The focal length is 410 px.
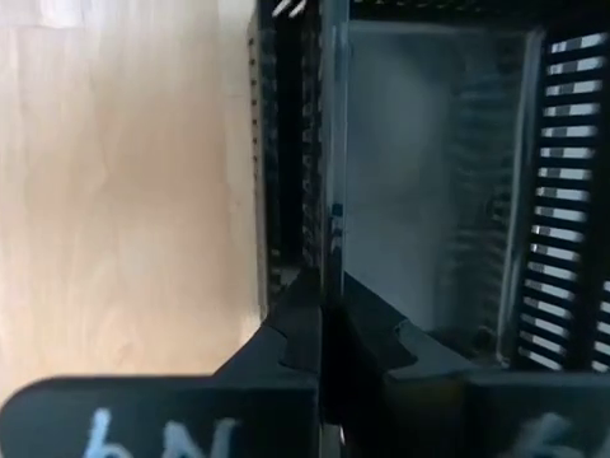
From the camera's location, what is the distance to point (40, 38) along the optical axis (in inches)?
4.96

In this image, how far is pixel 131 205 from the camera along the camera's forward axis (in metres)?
0.151

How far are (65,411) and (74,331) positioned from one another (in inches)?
5.51

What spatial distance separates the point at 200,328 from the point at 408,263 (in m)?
0.099

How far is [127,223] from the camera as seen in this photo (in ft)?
0.499

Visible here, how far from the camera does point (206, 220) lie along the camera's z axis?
0.541ft

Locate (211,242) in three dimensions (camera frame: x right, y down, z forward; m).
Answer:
(-0.039, 0.005, 0.168)

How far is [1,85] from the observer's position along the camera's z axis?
0.125 meters

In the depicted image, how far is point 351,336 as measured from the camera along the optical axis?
0.074 m

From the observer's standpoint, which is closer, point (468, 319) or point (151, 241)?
point (151, 241)

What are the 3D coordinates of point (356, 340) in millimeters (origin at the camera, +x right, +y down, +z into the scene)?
(9, 19, 71)

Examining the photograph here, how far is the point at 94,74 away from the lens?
0.135m

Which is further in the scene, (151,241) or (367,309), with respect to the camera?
(151,241)

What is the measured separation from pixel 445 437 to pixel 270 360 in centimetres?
3.0

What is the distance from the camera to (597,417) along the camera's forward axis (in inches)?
1.47

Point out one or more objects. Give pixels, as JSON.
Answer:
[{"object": "top black basket", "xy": [430, 191]}]

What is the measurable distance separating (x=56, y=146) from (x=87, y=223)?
0.029m
